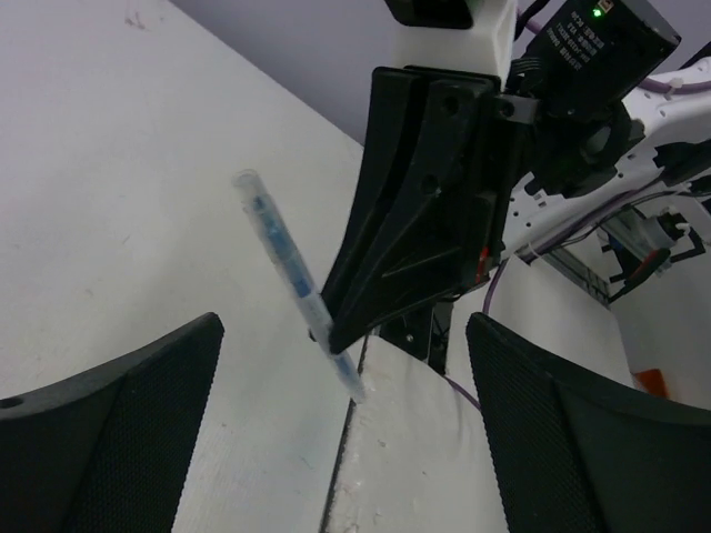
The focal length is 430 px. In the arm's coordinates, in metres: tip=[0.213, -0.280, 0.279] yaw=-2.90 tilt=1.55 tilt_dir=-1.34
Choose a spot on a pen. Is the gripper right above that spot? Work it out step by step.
Pen: at (291, 270)
Where the gripper would land: (155, 498)
Gap right in the picture ≈ -0.024 m (measured parallel to the ground, though from here the point appears right of the landing spot)
Gap up in the picture ≈ 0.014 m
Picture right, in the arm's axes = (cos(yaw), sin(yaw)) = (cos(-2.90), sin(-2.90)) = (-0.971, -0.239)
Picture up, in the arm's axes = (-sin(yaw), cos(yaw)) = (0.239, -0.971)
Move = gap right · picture right + gap up · picture up = -0.024 · (-0.971, -0.239) + 0.014 · (0.239, -0.971) = (0.027, -0.008) m
Goal = tip + move = (0.213, -0.280) + (0.027, -0.008) = (0.240, -0.288) m
Length of the move = √(0.027² + (-0.008)²) = 0.028 m
Lined up (within 0.02 m)? 0.028 ≥ 0.02, so no
